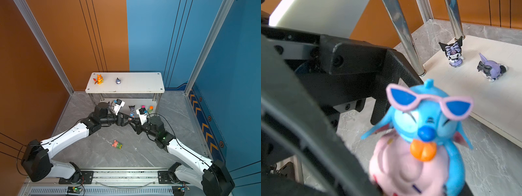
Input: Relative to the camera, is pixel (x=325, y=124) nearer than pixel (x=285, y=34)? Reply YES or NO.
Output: YES.
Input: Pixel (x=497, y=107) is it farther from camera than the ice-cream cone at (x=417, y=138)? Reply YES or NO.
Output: YES.
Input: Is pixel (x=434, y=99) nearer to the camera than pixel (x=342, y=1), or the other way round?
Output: Pixel (x=434, y=99).
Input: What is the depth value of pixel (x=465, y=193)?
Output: 7 cm.
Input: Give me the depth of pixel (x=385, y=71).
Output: 15 cm.
